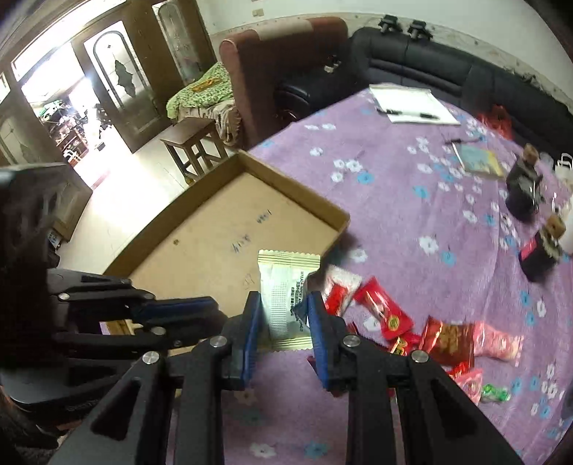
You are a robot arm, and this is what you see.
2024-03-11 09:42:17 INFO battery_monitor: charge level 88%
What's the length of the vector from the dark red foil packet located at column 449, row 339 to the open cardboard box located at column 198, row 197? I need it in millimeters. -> about 367 mm
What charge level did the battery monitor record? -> 88%
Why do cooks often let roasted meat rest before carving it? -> Resting helps the meat hold on to its juices when it is cut.
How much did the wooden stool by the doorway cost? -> I can't tell the stool's price from a photo.
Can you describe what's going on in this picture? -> A black gripper is holding a small pale packet above a table with an open cardboard box, colourful wrapped snacks and some dark bottles, with sofas and an open door behind.
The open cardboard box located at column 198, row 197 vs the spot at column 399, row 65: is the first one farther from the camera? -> no
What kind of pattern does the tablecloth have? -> It has small white and blue flowers scattered over a purple background.
